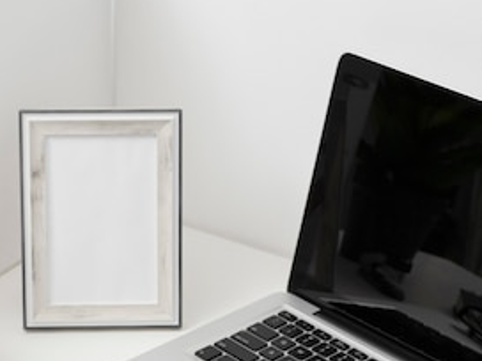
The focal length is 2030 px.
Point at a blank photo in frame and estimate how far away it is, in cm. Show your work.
Pixel: (101, 218)
Opposite edges: (100, 110), (103, 326)
Apparent span = √((103 - 100)² + (326 - 110)²) = 216 px
Physical span ≈ 18.7 cm
Depth = focal length × physical span / apparent span = 2030 × 18.7 / 216 = 175.7 cm
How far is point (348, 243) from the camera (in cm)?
171.5
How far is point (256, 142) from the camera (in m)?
1.890
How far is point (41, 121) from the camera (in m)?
1.726
